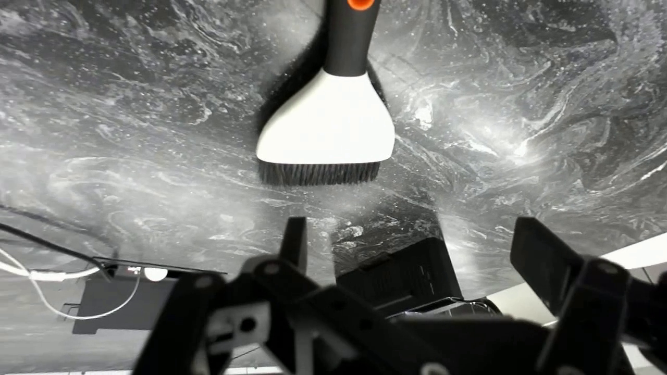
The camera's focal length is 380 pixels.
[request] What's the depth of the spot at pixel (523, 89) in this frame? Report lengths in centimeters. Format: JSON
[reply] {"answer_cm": 40}
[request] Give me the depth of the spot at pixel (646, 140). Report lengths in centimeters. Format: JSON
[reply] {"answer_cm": 52}
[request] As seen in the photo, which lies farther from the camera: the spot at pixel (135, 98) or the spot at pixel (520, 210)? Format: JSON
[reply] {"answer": "spot at pixel (520, 210)"}
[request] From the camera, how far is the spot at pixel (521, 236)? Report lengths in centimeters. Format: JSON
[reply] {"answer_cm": 16}
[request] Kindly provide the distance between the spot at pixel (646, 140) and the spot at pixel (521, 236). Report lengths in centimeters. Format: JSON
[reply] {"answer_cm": 51}
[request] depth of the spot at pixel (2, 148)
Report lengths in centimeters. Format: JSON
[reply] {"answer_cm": 38}
